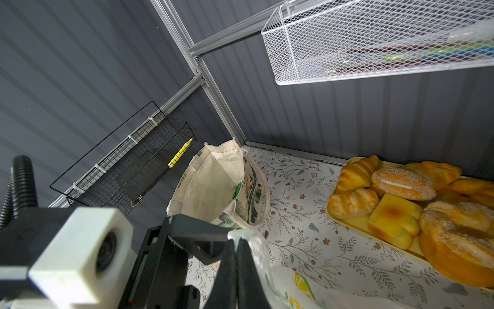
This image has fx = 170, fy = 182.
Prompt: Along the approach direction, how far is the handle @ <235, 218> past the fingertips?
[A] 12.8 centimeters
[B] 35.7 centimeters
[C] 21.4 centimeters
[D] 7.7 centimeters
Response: C

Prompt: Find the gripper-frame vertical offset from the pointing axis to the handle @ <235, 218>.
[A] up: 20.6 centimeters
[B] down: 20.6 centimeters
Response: B

